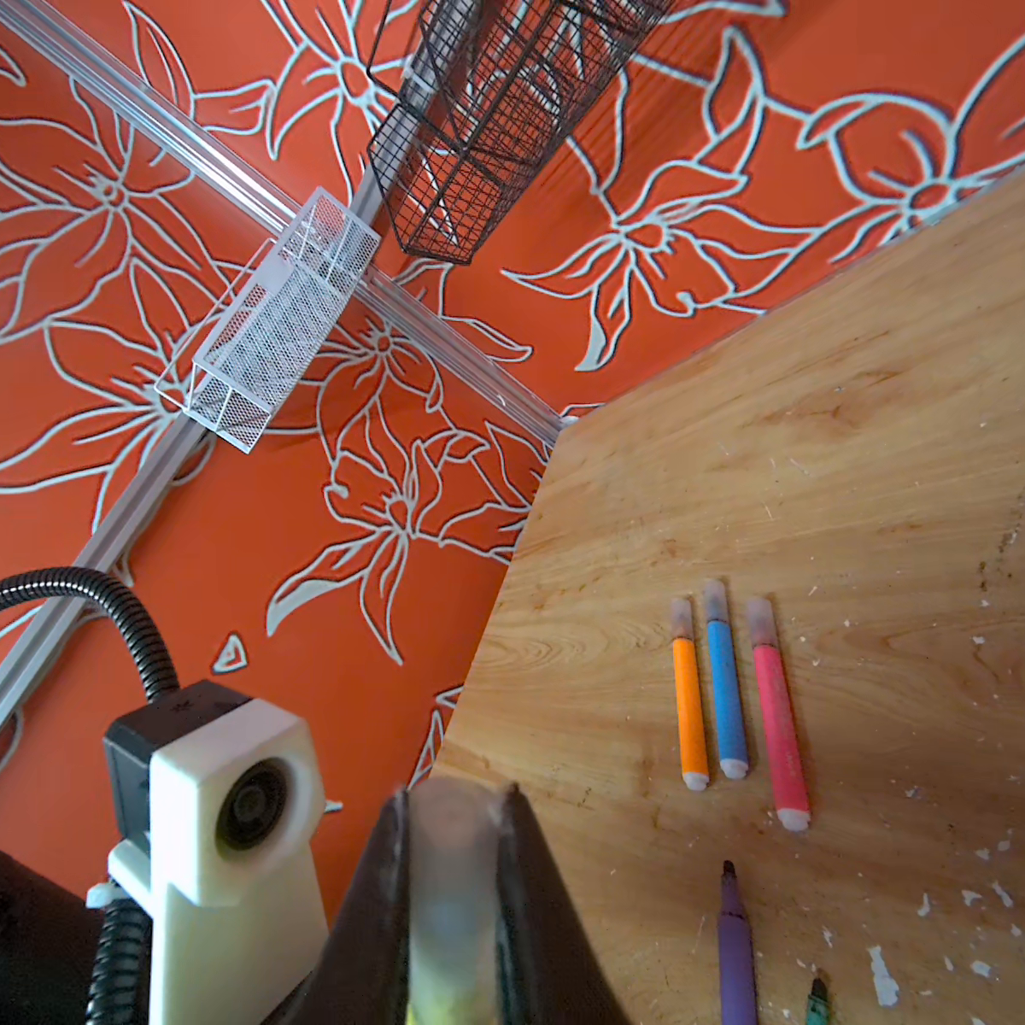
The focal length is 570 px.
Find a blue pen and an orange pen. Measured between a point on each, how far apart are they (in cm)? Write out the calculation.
Blue pen: at (722, 653), depth ≈ 38.6 cm
Orange pen: at (688, 688), depth ≈ 39.5 cm
Gap in the image plane ≈ 3.2 cm
Depth gap = 39.5 - 38.6 = 0.9 cm
Distance = sqrt(gap in the image plane^2 + depth gap^2) = sqrt(3.2^2 + 0.9^2) = 3.3 cm
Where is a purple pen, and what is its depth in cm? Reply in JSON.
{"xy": [733, 920], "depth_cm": 29.4}
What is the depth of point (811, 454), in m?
0.424
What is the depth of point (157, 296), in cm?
68.9
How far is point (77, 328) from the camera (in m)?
0.641
